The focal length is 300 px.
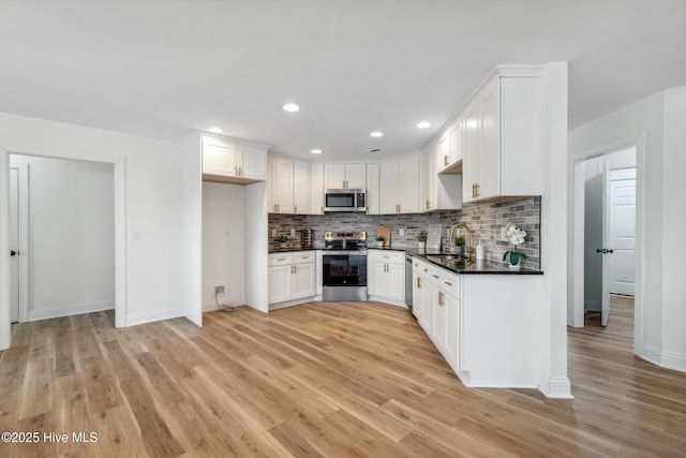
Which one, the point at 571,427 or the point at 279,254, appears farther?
the point at 279,254

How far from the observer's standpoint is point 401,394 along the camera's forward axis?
222 centimetres

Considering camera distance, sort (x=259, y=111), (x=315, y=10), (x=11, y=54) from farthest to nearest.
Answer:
(x=259, y=111) > (x=11, y=54) > (x=315, y=10)

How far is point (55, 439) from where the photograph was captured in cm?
177

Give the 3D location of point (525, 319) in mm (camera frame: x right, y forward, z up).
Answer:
(1422, 2295, -700)

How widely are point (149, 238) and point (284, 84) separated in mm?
2928

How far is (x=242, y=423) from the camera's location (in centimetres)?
191

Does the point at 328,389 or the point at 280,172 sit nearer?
the point at 328,389

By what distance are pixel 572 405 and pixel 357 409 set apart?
4.92ft

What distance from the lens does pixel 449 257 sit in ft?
11.3

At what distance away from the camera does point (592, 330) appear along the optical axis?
3.57m

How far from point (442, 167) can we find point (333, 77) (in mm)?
1845

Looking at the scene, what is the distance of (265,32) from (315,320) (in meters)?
3.30

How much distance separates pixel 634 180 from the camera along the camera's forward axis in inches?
210

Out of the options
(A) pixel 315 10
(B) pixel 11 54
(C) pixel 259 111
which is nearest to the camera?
(A) pixel 315 10

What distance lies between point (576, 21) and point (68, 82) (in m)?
3.72

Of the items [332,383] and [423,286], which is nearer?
[332,383]

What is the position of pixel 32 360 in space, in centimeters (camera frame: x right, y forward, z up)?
(-294, 279, -125)

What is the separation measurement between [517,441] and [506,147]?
6.47 feet

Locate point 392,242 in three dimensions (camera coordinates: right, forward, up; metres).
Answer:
(0.91, 5.39, -0.25)

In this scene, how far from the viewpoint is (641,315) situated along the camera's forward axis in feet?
9.41

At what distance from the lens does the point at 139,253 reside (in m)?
3.89

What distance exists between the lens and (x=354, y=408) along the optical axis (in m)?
2.05
